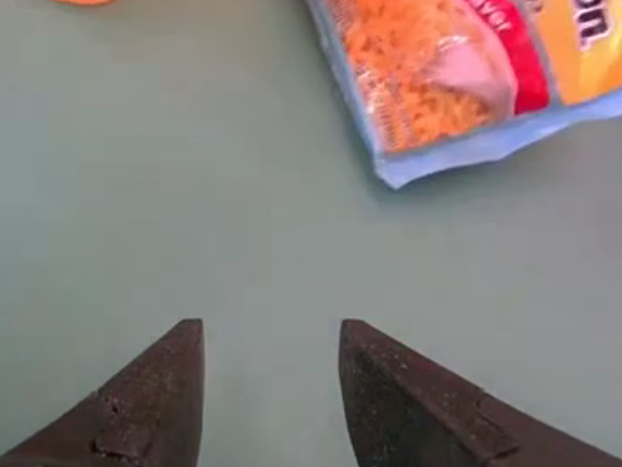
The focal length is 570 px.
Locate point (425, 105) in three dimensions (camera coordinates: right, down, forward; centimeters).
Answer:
(3.8, -4.4, 20.5)

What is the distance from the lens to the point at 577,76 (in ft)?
0.736

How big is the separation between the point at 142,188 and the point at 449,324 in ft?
0.345

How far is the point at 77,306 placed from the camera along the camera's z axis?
13.5cm

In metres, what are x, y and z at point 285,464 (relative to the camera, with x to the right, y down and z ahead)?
(-0.007, 0.057, 0.140)

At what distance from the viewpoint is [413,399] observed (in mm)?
76

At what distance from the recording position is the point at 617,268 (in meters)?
0.242

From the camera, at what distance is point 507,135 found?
0.710 feet

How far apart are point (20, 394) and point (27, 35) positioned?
11.4cm

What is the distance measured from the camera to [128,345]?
0.136 metres

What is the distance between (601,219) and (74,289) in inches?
8.43

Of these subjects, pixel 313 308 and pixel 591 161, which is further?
pixel 591 161

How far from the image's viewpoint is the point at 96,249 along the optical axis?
0.144 meters

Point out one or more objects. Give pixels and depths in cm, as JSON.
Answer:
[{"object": "pink-banded packet", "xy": [479, 30], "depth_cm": 21.1}]

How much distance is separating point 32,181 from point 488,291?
15.1cm

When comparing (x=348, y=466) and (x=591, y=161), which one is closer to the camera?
(x=348, y=466)

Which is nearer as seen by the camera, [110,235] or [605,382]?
[110,235]

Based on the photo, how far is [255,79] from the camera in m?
0.204
